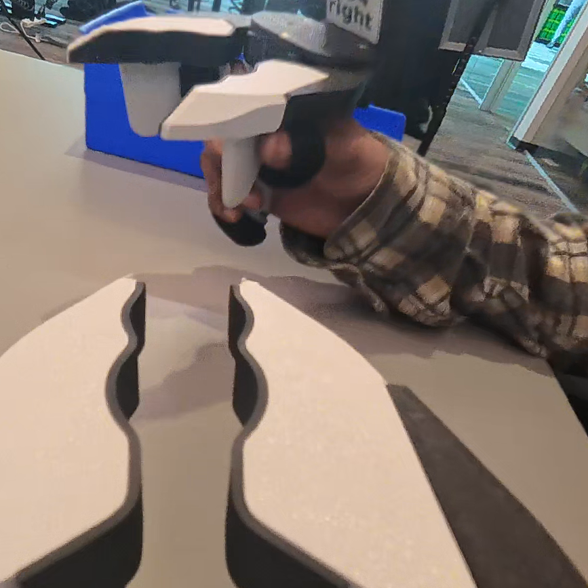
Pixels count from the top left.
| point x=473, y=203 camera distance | 37.8 cm. |
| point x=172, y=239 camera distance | 41.2 cm. |
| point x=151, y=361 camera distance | 29.4 cm. |
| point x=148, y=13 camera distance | 59.9 cm. |
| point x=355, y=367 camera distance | 10.1 cm. |
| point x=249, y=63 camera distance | 30.7 cm. |
